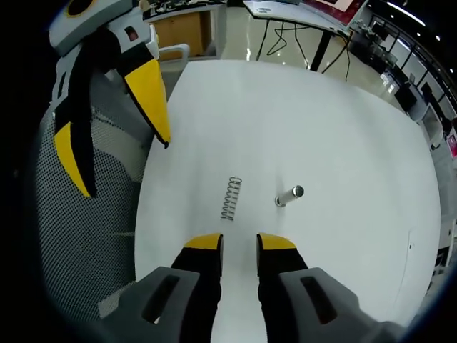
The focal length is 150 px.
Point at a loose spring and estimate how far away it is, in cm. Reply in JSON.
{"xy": [230, 199], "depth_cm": 18.1}
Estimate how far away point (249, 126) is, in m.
0.223
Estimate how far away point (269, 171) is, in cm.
19.6
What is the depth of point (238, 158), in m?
0.202
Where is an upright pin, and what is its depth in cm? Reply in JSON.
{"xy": [289, 195], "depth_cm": 14.0}
